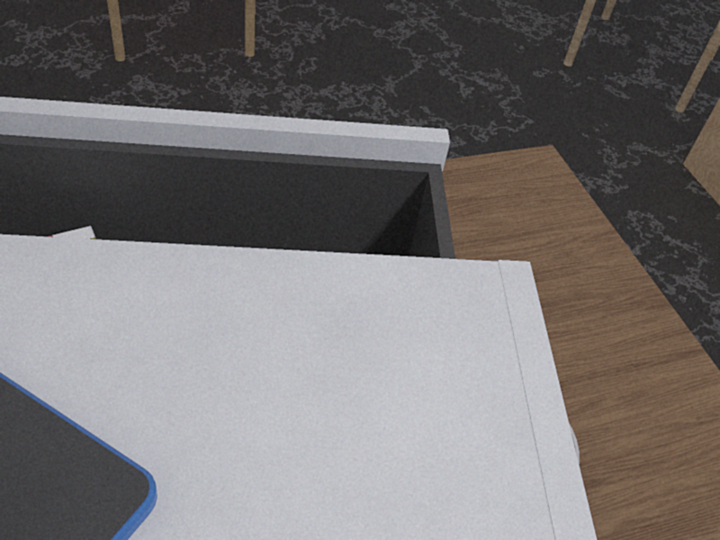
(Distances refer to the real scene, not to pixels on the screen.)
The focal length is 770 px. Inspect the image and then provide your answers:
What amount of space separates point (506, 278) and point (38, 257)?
8.03 inches

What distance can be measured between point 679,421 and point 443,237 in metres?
0.574

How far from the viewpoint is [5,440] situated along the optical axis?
262mm

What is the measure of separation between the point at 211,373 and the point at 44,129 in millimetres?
208

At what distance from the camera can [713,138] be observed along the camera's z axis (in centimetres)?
210.4

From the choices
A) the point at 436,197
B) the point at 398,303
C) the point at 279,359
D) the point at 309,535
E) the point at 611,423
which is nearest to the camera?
the point at 309,535

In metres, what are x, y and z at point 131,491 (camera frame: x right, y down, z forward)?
(-0.075, 0.073, 0.255)

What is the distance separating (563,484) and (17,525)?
7.37 inches

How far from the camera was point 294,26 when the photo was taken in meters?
2.488

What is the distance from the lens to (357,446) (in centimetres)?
28.5

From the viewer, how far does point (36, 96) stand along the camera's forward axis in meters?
2.105

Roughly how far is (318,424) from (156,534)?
0.069m

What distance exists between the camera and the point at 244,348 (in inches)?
12.13

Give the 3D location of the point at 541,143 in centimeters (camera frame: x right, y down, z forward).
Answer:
(52.3, -36.4, 222.4)

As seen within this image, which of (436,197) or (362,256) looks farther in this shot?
(436,197)

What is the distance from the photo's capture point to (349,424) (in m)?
0.291

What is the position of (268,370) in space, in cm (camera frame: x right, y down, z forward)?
(-3.6, 3.9, 30.3)

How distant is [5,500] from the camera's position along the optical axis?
0.248 meters

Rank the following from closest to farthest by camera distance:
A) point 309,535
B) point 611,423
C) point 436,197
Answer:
1. point 309,535
2. point 436,197
3. point 611,423

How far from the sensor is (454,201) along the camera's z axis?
3.473ft

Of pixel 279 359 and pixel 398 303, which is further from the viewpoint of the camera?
pixel 398 303

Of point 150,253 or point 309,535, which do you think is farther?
point 150,253

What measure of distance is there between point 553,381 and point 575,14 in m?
2.706
